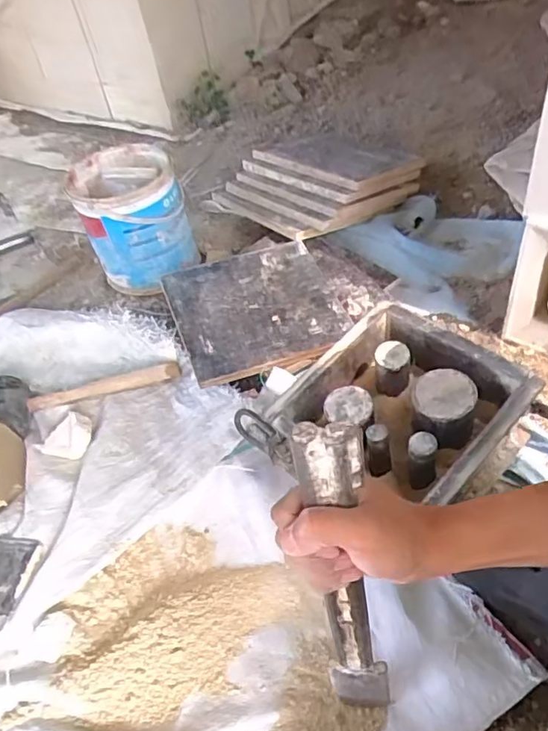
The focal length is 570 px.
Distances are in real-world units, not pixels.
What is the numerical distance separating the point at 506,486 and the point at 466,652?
224mm

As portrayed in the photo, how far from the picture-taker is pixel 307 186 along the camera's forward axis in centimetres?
104.1

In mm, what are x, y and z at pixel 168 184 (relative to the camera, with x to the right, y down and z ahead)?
(-164, -283, 951)

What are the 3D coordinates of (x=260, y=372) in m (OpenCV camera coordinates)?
(-0.018, 0.012, 0.816)

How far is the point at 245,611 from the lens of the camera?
61.9cm

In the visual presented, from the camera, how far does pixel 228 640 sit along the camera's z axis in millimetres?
603

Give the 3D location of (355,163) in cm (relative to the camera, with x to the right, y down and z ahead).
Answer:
(15.6, -37.7, 109.9)

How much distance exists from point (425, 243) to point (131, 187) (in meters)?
0.504

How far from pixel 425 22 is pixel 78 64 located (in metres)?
1.070

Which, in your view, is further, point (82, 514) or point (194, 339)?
point (194, 339)

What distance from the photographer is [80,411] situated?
0.856 metres

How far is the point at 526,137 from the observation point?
1239 millimetres

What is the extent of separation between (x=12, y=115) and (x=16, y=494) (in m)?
1.162

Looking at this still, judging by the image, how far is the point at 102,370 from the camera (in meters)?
0.935

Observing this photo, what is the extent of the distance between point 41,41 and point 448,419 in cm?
129.8

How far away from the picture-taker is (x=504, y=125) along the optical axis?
131.6 centimetres

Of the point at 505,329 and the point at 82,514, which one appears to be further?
the point at 505,329

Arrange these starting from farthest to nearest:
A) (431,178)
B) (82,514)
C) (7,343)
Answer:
(431,178), (7,343), (82,514)

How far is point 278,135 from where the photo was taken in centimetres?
144.0

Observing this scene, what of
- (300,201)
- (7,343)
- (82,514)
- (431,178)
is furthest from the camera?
(431,178)

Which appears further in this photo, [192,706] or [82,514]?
[82,514]

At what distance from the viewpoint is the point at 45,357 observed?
941 mm

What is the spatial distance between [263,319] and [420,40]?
4.354ft
